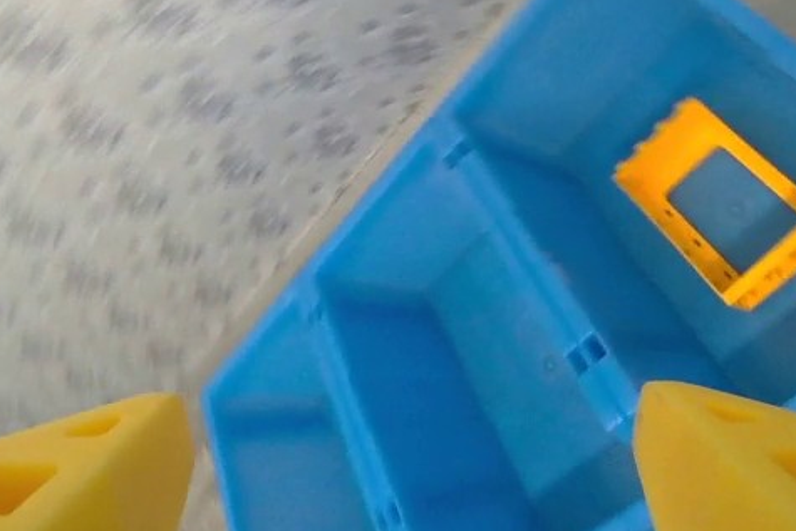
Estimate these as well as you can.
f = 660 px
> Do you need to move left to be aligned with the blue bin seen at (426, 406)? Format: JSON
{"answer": false}
